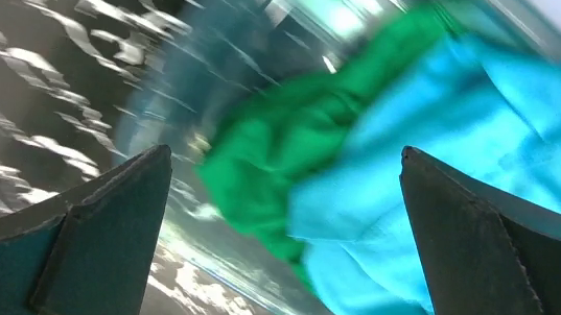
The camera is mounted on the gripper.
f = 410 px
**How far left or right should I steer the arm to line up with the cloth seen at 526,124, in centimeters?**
16.1 cm to the right.

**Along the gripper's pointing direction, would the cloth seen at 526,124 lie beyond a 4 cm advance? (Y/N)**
Y.

